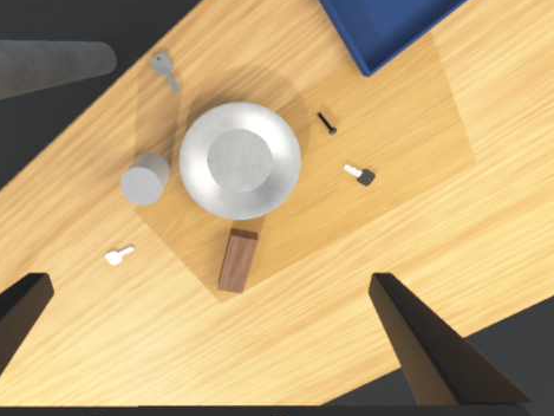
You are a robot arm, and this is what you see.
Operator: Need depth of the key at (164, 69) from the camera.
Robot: 0.362 meters
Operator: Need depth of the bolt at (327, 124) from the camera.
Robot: 0.411 meters
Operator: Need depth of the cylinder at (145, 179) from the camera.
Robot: 0.357 meters
